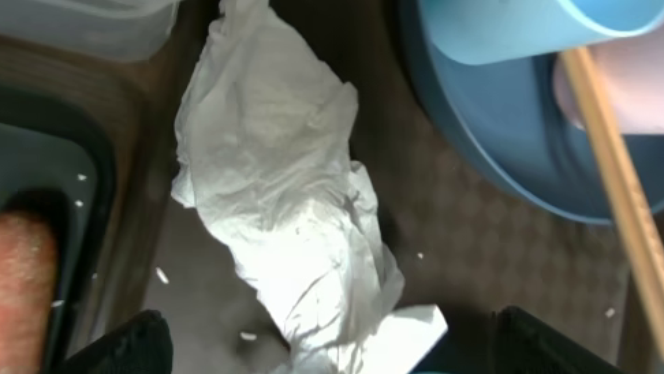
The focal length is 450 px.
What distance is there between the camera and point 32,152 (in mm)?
159

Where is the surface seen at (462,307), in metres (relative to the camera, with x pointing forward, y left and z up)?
(0.229, -0.067, -0.062)

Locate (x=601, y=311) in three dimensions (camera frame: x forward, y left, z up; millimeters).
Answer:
(266, -161, -74)

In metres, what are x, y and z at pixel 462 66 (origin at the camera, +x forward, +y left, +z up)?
(0.224, -0.066, 0.062)

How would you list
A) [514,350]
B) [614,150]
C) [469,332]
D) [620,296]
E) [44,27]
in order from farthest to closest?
[620,296]
[469,332]
[614,150]
[44,27]
[514,350]

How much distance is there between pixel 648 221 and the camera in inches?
7.73

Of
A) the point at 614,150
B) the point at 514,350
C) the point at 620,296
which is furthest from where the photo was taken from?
the point at 620,296

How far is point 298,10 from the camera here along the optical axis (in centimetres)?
19.7

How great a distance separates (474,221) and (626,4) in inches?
4.57

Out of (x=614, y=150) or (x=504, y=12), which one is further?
(x=614, y=150)

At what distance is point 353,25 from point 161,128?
3.91 inches

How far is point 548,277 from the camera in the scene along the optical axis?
0.251m

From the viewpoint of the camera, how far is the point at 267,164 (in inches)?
6.48

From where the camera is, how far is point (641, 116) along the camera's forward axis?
0.206 meters

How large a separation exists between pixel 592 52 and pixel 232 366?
0.221 meters

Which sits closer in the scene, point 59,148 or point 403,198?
point 59,148

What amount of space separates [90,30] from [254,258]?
0.347 ft

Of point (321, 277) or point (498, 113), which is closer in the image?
point (321, 277)

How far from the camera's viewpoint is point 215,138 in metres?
0.165

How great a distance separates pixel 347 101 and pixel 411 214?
0.072 metres

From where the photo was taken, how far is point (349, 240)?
0.171 meters

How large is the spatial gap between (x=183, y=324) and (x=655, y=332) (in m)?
0.196

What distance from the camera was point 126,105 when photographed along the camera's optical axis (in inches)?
6.72
